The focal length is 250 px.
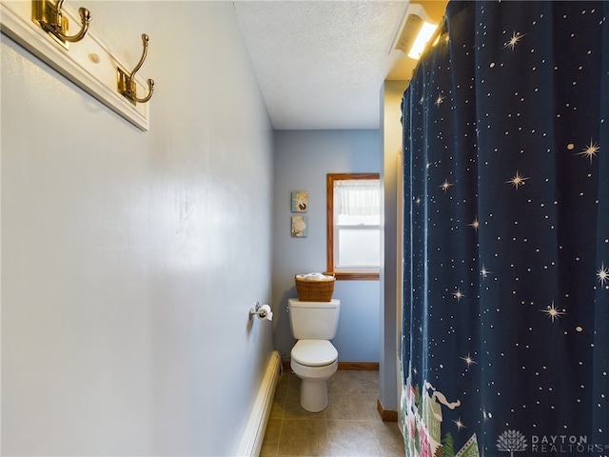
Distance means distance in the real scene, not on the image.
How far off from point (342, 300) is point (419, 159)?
1756mm

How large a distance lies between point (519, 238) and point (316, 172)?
2.11 m

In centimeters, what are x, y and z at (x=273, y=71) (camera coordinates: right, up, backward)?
(-21, 108, -172)

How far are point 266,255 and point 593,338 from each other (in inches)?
74.9

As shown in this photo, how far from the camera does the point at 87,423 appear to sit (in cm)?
42

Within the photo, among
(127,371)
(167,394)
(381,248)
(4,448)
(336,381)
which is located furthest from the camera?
(336,381)

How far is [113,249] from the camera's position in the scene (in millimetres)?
477

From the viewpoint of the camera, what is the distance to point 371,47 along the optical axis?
1494mm

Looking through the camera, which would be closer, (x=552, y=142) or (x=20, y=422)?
(x=20, y=422)

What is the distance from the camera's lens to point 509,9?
61 centimetres

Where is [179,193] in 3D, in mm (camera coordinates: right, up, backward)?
(-359, 100, -717)

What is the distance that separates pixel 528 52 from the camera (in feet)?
1.90

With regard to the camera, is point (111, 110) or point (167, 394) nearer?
point (111, 110)

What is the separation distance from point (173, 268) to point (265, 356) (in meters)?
1.63

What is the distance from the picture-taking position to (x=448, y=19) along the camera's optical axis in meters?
0.81

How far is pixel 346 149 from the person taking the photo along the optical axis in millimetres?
2568

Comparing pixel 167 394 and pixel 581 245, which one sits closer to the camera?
pixel 581 245

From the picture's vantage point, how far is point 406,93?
1297mm

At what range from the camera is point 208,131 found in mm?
931

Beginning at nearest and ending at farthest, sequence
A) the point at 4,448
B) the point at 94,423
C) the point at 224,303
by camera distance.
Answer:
the point at 4,448 < the point at 94,423 < the point at 224,303

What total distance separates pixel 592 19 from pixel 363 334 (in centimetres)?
251

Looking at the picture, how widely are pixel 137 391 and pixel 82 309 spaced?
0.83 ft

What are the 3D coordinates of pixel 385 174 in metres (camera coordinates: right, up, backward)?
(0.59, 0.39, -1.80)
